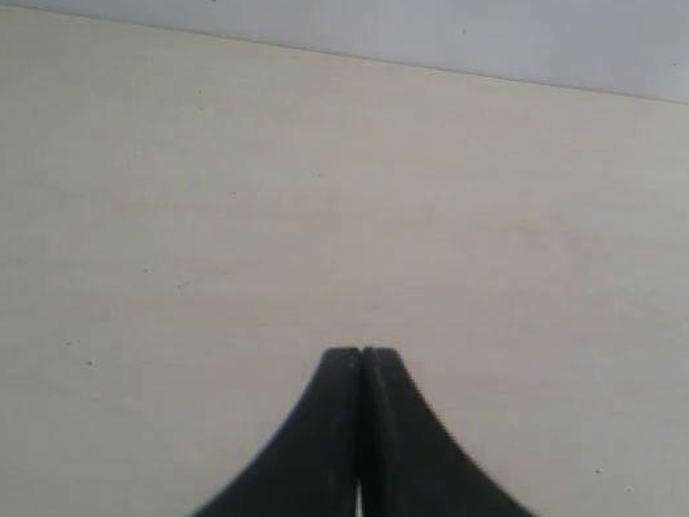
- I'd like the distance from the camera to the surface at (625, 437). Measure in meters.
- 0.347 m
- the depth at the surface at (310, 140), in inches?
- 20.4 in
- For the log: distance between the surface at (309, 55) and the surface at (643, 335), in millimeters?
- 413 mm
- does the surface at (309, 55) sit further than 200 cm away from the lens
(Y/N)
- N
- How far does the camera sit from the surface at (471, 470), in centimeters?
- 7.9 cm
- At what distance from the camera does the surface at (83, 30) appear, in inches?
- 23.5 in
